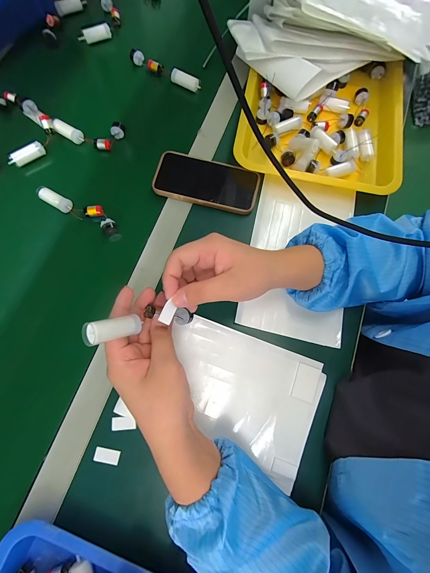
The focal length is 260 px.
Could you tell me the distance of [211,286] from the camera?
266 millimetres

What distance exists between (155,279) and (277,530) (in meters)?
0.320

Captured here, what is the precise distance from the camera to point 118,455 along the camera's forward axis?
1.079 feet

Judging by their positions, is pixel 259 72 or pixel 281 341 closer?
pixel 281 341

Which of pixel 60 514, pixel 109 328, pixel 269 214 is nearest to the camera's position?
pixel 109 328

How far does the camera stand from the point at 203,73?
507 mm

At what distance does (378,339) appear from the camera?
336 millimetres

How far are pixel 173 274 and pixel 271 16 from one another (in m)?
0.492

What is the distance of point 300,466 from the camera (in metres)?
0.334

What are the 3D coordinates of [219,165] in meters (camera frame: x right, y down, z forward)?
(0.007, -0.197, 0.431)

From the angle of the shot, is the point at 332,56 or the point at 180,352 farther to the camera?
the point at 332,56

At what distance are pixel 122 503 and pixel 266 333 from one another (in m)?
0.266

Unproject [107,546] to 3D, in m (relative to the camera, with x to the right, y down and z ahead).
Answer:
(-0.115, 0.279, 0.284)

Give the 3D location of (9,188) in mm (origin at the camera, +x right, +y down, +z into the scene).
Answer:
(-356, -171, 459)

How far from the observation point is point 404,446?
0.775 feet

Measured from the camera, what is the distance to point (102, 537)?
289 mm

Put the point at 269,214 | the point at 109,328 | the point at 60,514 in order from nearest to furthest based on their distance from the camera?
1. the point at 109,328
2. the point at 60,514
3. the point at 269,214

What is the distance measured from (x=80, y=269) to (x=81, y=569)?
0.476m

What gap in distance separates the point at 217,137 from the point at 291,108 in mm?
135

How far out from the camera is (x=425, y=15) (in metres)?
0.467

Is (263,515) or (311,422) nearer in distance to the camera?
(263,515)

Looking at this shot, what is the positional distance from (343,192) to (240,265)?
0.814ft

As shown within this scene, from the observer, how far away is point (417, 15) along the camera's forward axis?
0.460m
